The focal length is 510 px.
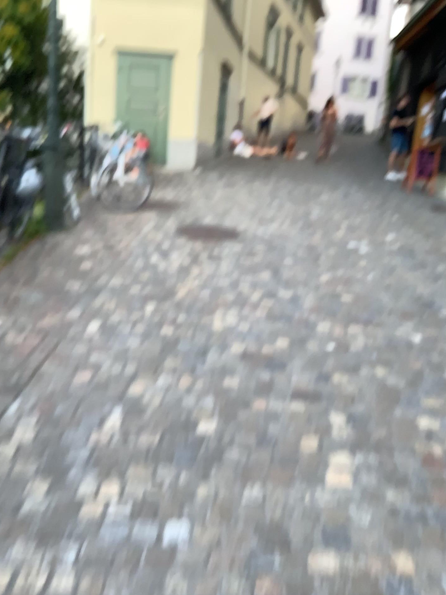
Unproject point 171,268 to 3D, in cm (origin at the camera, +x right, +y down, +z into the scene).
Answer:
(-46, -26, 453)

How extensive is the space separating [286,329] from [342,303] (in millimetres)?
804

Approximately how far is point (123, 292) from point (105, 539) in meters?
2.40

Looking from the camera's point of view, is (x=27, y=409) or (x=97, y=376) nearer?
(x=27, y=409)

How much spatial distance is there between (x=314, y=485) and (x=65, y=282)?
2.71 metres

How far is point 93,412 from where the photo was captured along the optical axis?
92.5 inches

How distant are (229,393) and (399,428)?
824 millimetres

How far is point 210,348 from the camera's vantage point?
3.07 m

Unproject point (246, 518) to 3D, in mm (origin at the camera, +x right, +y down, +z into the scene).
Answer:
(81, 769, 1788)

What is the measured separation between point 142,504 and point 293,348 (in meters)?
1.58

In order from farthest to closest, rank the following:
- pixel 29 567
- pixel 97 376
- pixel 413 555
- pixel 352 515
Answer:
pixel 97 376 > pixel 352 515 > pixel 413 555 > pixel 29 567

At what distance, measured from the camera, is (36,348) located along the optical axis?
9.63ft

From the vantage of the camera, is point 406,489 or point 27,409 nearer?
point 406,489

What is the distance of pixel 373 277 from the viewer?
477 cm

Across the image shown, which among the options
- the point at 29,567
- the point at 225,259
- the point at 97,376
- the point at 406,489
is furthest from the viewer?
the point at 225,259

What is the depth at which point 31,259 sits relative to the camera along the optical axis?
4.52 metres

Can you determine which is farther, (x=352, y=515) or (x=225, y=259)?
(x=225, y=259)

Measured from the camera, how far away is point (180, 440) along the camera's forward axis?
2.20 m

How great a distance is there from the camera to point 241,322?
3497 millimetres

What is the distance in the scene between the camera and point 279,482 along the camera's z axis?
1984mm

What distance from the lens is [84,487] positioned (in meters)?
1.88

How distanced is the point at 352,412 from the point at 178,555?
3.95ft

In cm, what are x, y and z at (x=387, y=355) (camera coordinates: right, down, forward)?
(102, 36, 315)
